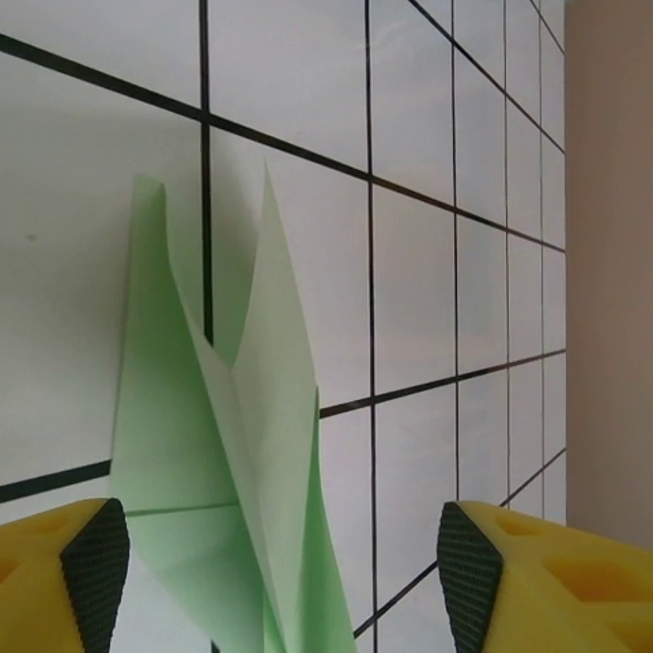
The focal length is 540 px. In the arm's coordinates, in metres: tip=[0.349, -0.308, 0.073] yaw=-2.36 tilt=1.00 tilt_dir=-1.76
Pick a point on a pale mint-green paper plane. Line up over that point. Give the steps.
Pale mint-green paper plane: pixel (215, 461)
Where the gripper would land: (79, 473)
Offset right in the image: about 0.047 m
Offset up in the image: about -0.005 m (as if seen from straight overhead; perspective puts the point's pixel above the landing spot)
Image right, in the arm's axes = (cos(yaw), sin(yaw)) = (cos(-2.36), sin(-2.36)) = (-0.710, -0.704)
Image up, in the arm's axes = (-sin(yaw), cos(yaw)) = (0.704, -0.710)
Move = offset right * image right + offset up * image up = 0.047 * (-0.710, -0.704) + (-0.005) * (0.704, -0.710) = (-0.037, -0.030) m
Target = tip + move = (0.349, -0.308) + (-0.037, -0.030) = (0.312, -0.338) m
Distance to move = sqrt((-0.037)^2 + (-0.030)^2) = 0.048 m
Already lined up (within 0.02 m)? 0.048 >= 0.02, so no
